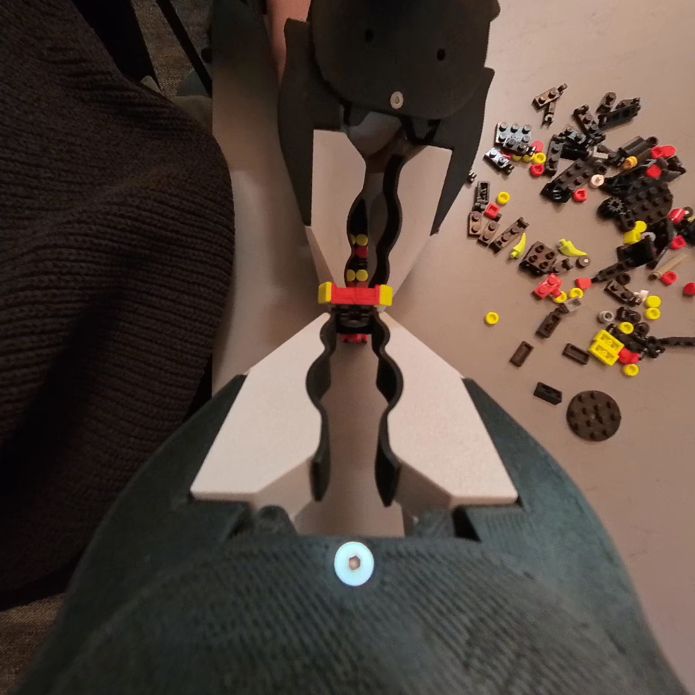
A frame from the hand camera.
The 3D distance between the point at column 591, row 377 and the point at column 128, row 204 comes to two hundred eighty-seven millimetres.
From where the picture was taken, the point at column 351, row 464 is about two hundred ten millimetres away.
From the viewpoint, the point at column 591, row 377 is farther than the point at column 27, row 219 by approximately sixty-five millimetres.
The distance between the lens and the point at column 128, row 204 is one hundred fifty-nine millimetres.
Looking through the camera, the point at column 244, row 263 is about two hundred twenty-five millimetres away.
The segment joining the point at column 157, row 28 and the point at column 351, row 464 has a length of one thousand four hundred seventy-nine millimetres.
